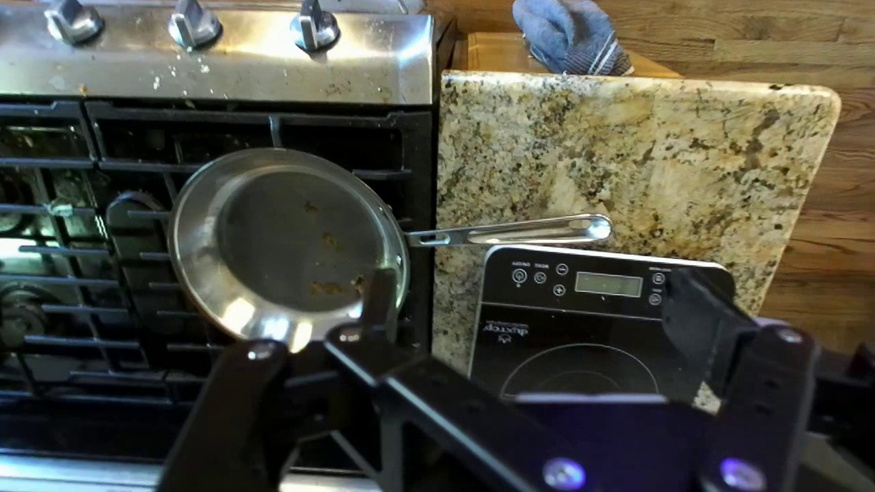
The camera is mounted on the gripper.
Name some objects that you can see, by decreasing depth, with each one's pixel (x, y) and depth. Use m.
1. blue cloth: [577, 37], 0.648 m
2. black induction cooktop: [551, 320], 0.604 m
3. stainless steel frying pan: [281, 244], 0.592 m
4. gas stove: [107, 109], 0.537 m

